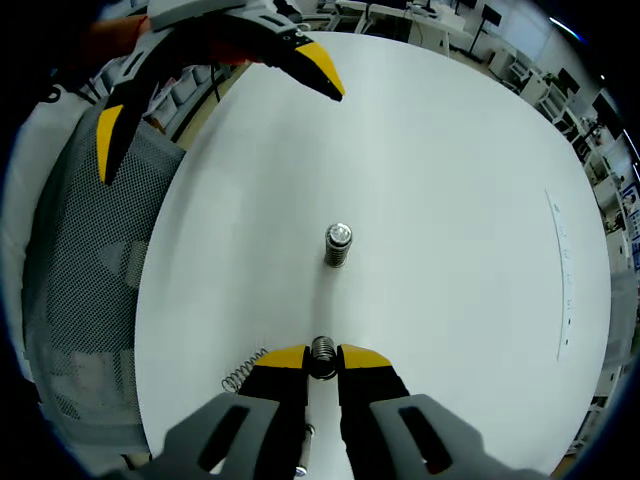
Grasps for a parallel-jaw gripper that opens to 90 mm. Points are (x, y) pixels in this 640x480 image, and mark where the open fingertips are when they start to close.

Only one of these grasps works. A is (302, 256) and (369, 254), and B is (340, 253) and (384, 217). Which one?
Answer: A

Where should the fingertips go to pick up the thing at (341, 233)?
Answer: [[309, 251], [361, 247]]

